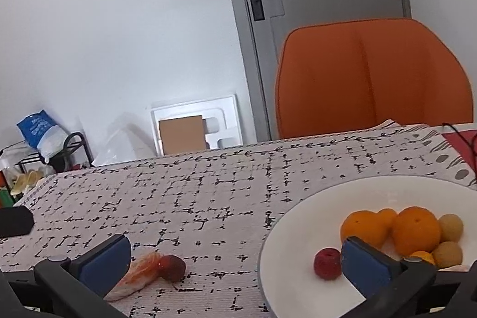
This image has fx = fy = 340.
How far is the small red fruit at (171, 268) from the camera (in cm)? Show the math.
True size ≈ 2.5 cm
Edges: (158, 262), (185, 275)
Size in the image = √((185 - 158)² + (275 - 262)²) = 30 px
Depth = focal length · true size / size in the image = 340 · 2.5 / 30 = 28.3 cm
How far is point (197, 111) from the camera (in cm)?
176.5
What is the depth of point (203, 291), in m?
0.266
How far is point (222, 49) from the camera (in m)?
1.645
